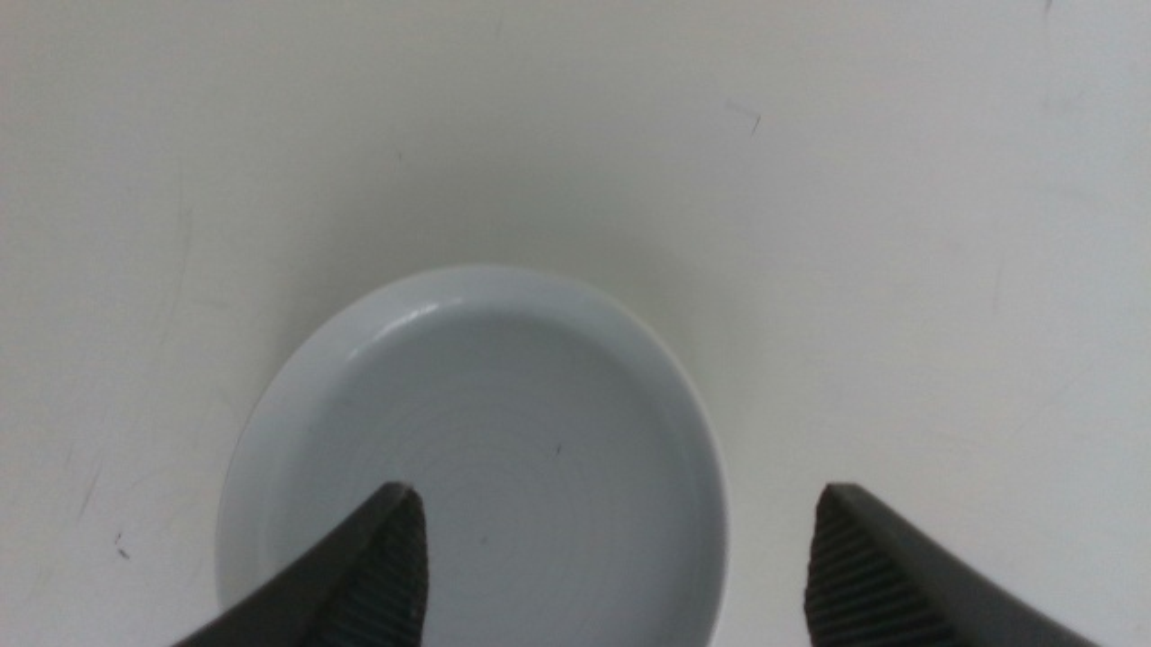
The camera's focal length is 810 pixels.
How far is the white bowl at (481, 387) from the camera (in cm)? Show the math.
True size ~ 15.7 cm
Opposite edges: (234, 456), (714, 456)
Size in the image = 714 - 234 = 480 px
Distance from the camera = focal length * true size / size in the image = 810 * 15.7 / 480 = 26.5 cm
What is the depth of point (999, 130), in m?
0.275
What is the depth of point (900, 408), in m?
0.270
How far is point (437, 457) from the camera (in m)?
0.292
